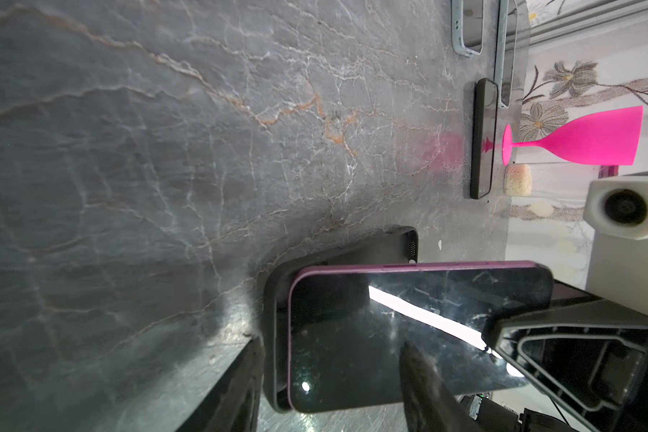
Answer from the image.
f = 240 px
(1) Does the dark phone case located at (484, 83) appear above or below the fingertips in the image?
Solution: above
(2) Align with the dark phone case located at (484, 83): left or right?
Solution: right
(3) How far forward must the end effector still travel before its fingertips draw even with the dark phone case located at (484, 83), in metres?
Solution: 0.282 m
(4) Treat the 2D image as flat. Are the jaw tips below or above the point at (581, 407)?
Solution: above
